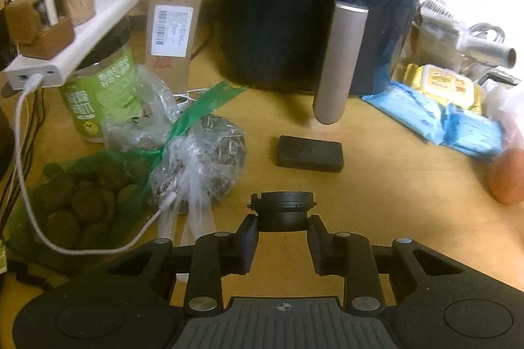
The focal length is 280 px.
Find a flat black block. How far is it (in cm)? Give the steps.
Location: (310, 153)
Opposite edges: (274, 150), (343, 158)
Span in pixels = √((343 - 274)² + (158 - 150)²) = 69 px
Physical span ≈ 7.3 cm
Depth = focal length × physical span / span in pixels = 280 × 7.3 / 69 = 29.6 cm
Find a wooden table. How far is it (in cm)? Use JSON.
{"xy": [397, 193], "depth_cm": 28.5}
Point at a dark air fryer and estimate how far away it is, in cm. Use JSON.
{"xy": [323, 0], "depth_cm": 24.9}
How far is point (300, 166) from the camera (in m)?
0.284
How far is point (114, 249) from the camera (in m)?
0.184
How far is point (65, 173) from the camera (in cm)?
18.6
